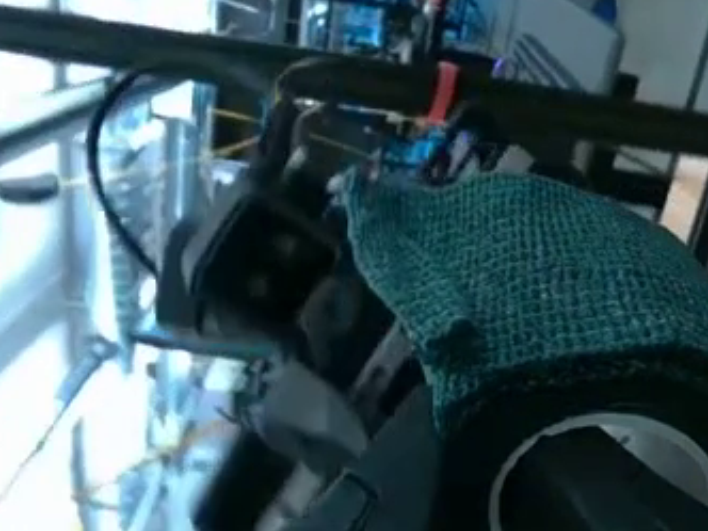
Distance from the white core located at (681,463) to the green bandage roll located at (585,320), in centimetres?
About 2.4 centimetres.
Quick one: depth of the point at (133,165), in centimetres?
Roughly 442.6 centimetres.
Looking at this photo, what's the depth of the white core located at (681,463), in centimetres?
Maybe 8.6 centimetres.
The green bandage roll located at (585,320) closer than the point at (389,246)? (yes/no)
Yes
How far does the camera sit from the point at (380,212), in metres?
Roughly 0.109 metres from the viewpoint.
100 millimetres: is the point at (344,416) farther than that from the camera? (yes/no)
Yes
